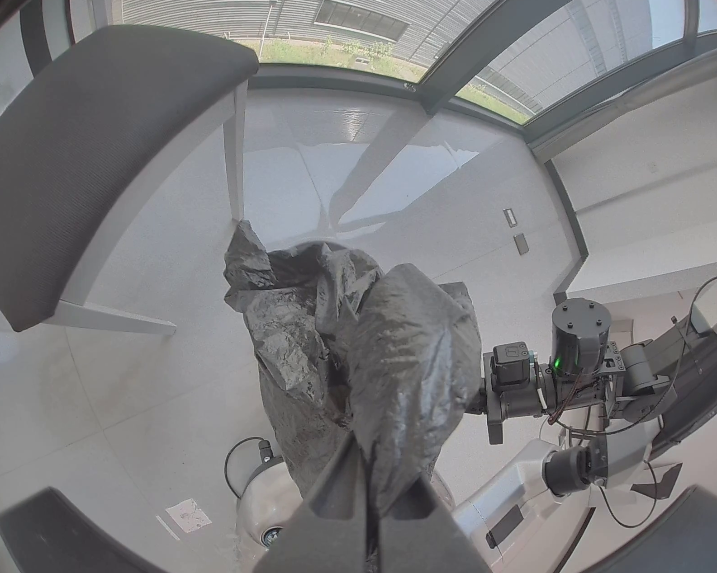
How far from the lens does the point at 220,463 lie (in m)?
0.43

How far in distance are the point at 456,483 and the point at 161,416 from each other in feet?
3.31

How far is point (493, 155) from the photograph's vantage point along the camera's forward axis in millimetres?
1300

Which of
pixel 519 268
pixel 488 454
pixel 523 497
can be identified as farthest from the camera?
pixel 519 268

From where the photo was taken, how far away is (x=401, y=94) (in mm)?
944

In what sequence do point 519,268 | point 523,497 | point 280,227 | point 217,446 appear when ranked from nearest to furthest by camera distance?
point 523,497
point 217,446
point 280,227
point 519,268

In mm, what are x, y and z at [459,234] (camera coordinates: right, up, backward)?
(425, 225, -941)

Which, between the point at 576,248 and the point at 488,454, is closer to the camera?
the point at 488,454

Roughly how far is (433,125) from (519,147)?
1185mm

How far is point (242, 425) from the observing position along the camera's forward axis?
47.6cm

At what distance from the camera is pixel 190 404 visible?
438 mm

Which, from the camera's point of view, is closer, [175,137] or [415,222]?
[175,137]

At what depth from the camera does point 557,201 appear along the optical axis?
5.967 ft

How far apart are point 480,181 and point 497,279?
54.5cm

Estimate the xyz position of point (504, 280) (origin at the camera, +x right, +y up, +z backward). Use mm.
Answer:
(712, 36, -1035)

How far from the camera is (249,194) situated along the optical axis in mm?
608

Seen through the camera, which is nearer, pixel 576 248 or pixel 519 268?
pixel 519 268

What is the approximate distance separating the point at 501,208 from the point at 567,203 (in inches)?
61.76

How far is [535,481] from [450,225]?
890mm

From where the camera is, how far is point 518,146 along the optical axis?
1609 millimetres

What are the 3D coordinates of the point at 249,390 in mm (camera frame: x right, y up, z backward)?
(-263, -246, -505)

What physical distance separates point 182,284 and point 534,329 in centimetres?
155.0

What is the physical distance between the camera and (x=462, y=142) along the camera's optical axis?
3.762ft
